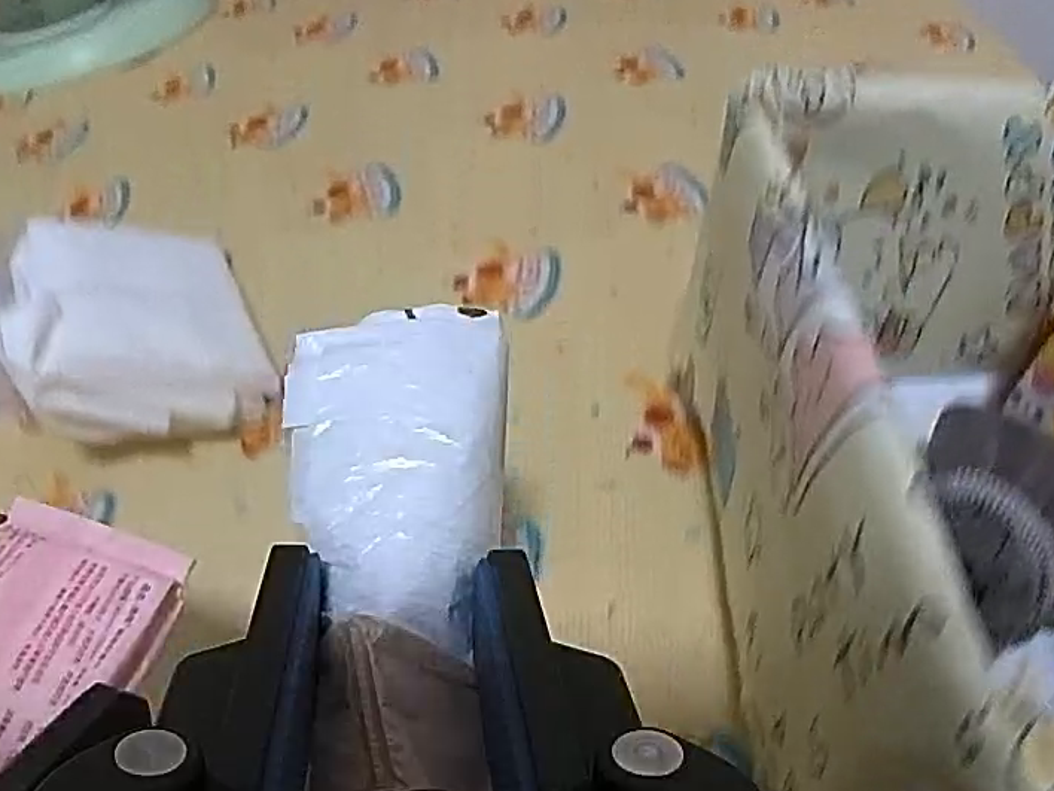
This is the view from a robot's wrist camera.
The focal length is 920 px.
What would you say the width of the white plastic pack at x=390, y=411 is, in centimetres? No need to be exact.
3 cm
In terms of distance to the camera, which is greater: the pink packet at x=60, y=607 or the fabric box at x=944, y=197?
The fabric box is the more distant one.
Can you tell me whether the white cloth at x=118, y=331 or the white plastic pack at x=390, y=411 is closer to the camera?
The white plastic pack is in front.
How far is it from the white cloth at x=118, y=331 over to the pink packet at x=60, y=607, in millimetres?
Around 123 mm.
